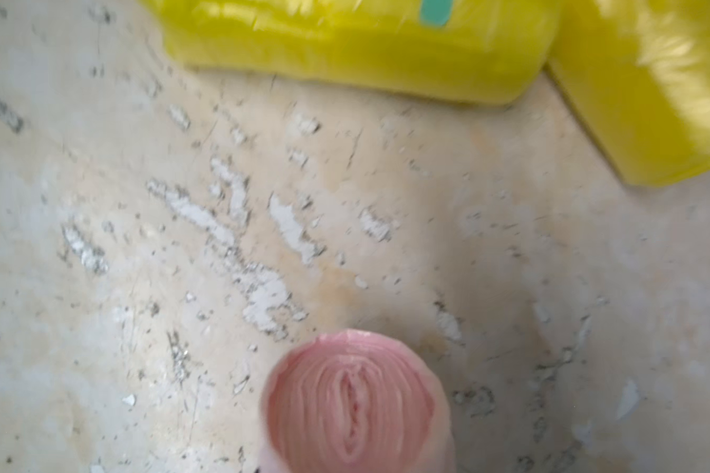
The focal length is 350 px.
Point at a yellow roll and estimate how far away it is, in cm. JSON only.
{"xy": [330, 25], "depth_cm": 11.0}
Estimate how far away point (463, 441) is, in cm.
16.2
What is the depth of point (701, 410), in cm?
18.3
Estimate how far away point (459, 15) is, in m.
0.113
